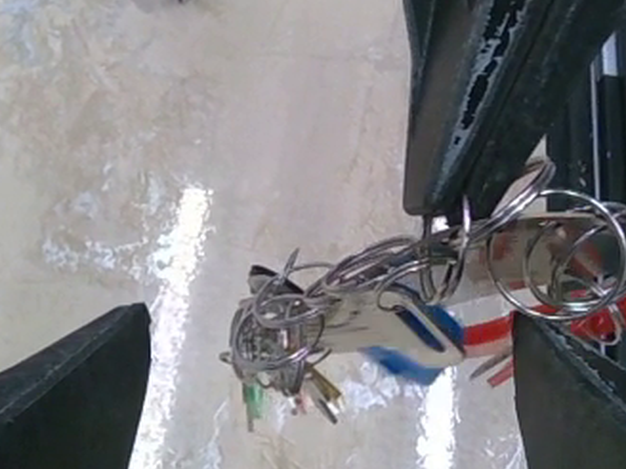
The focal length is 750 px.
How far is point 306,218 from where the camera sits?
0.45m

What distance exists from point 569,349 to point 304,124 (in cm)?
36.0

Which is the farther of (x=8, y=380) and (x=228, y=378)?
(x=228, y=378)

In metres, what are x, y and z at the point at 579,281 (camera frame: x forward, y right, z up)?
(0.138, 0.050, -0.009)

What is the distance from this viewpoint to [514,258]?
13.6 centimetres

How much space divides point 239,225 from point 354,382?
4.40 inches

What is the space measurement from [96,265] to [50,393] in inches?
13.15

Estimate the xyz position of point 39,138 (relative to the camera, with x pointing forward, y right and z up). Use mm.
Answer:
(448, -161, 57)

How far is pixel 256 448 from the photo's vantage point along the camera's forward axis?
40.1 centimetres

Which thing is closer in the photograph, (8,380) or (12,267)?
(8,380)

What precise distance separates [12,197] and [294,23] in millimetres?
206

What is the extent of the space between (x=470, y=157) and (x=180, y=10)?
1.331 ft

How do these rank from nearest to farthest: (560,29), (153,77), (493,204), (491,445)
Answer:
(560,29), (493,204), (491,445), (153,77)

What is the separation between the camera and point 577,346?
12.3 cm

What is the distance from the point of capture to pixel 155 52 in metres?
0.47

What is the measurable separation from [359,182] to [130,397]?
1.084ft

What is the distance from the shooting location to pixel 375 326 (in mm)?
156

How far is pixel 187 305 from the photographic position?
423 mm

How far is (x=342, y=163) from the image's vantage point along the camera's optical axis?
46.0 cm

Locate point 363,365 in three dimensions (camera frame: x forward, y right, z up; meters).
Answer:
(0.420, 0.029, -0.073)

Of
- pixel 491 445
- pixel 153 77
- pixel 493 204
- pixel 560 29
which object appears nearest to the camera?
pixel 560 29

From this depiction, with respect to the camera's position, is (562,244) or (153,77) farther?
(153,77)

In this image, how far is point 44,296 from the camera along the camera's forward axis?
419mm
